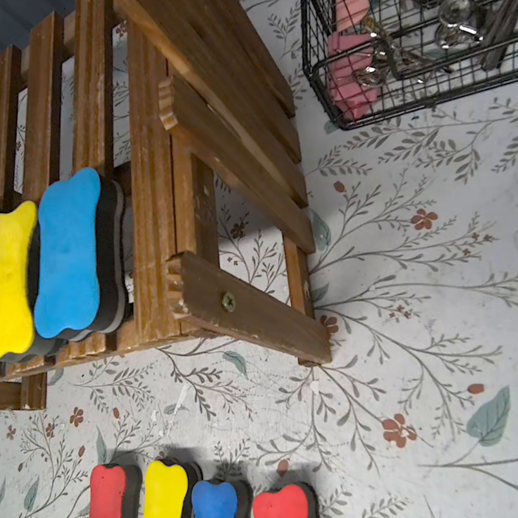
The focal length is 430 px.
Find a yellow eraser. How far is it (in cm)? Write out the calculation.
Pixel: (6, 332)
Edge pixels: (6, 354), (8, 213)
Size in pixels = √((8 - 6)² + (354 - 213)²) = 141 px
Real size ≈ 6.7 cm
Distance = focal length · real size / size in pixels = 430 · 6.7 / 141 = 20.4 cm
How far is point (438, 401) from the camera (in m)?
0.263
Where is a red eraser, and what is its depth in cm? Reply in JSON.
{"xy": [285, 512], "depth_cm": 27.2}
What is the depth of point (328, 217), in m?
0.325
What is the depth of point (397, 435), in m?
0.270
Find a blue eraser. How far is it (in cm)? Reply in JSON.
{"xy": [221, 498], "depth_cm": 29.5}
